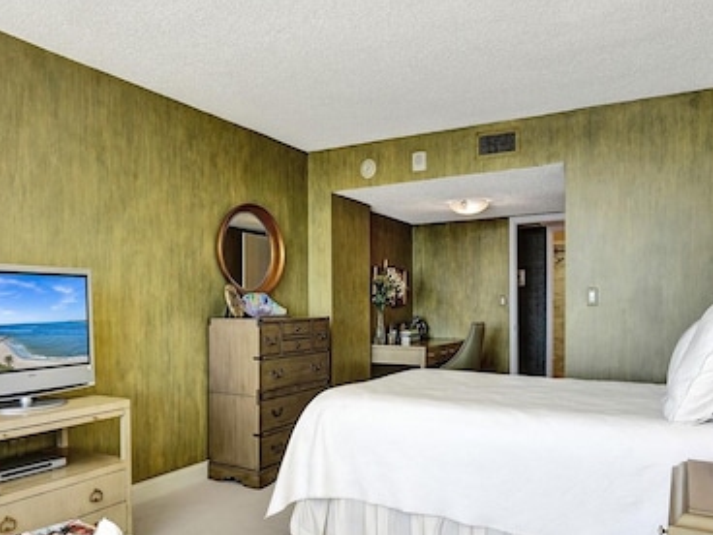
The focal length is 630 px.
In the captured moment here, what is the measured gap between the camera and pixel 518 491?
94.6 inches

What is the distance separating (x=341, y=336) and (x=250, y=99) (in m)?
2.21

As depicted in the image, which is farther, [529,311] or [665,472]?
[529,311]

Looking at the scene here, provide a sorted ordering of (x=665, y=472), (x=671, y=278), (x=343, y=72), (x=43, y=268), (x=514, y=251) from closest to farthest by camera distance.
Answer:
1. (x=665, y=472)
2. (x=43, y=268)
3. (x=343, y=72)
4. (x=671, y=278)
5. (x=514, y=251)

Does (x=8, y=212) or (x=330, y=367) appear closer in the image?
(x=8, y=212)

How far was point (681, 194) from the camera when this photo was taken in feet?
13.9

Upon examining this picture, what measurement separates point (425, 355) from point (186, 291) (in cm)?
261

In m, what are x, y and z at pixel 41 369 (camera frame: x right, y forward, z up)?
(-1.42, 2.66, -0.46)

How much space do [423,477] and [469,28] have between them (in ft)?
6.76

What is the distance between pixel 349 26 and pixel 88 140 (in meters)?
1.53

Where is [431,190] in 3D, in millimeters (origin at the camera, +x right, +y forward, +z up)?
(581, 5273, 612)

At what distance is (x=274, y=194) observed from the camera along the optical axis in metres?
4.95

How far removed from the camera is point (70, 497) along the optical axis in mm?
2526

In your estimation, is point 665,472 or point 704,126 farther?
point 704,126

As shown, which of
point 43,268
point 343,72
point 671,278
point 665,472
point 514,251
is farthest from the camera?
point 514,251

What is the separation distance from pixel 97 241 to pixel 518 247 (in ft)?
15.5

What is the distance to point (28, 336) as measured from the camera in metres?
2.63

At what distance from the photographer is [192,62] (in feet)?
11.1

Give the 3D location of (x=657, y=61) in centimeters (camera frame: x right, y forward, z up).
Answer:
(158, 366, 109)

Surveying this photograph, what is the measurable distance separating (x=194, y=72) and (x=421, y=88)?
4.42 ft

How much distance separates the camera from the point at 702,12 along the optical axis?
3.09m

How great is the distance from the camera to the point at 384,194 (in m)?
5.42

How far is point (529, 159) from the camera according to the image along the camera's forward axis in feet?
15.1
